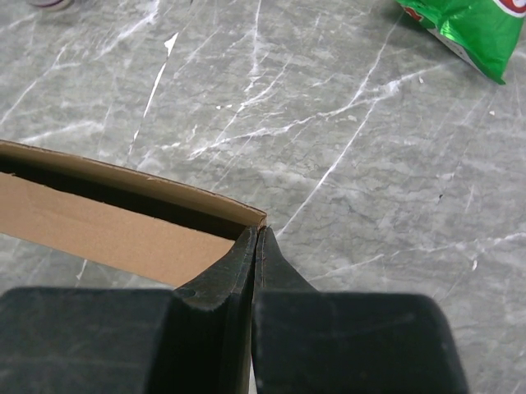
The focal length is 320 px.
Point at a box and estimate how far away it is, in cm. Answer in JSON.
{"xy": [154, 227], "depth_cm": 16.2}
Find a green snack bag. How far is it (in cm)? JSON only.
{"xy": [479, 29], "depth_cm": 28.6}
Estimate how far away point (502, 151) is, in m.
0.311
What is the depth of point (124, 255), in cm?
16.3
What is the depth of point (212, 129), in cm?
31.5
